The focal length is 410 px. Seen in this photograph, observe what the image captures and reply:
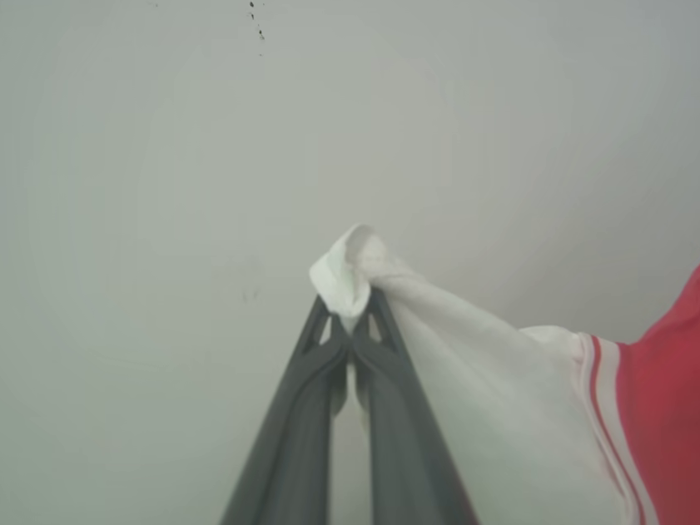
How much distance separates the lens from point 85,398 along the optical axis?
1.494 ft

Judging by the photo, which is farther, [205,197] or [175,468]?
[175,468]

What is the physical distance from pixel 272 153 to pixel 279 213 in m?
0.063

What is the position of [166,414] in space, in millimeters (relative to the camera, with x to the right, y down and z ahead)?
(-211, 175, 476)

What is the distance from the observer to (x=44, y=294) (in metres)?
0.422

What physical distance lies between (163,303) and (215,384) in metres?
0.112

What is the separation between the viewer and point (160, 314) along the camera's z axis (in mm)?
447

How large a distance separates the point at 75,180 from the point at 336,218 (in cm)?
25.9

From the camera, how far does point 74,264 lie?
1.379ft

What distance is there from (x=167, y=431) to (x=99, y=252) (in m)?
0.220

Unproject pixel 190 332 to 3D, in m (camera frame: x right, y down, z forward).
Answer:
(-0.176, 0.077, 0.458)

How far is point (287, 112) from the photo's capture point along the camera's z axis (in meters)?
0.421

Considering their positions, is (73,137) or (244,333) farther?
(244,333)

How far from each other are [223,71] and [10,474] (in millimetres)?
508

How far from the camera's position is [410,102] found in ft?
1.448

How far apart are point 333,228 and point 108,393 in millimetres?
309

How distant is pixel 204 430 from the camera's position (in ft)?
1.605

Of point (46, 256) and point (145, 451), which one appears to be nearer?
point (46, 256)

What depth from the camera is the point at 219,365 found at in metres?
0.473

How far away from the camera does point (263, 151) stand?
426 millimetres

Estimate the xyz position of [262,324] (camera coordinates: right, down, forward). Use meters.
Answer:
(-0.099, 0.070, 0.469)
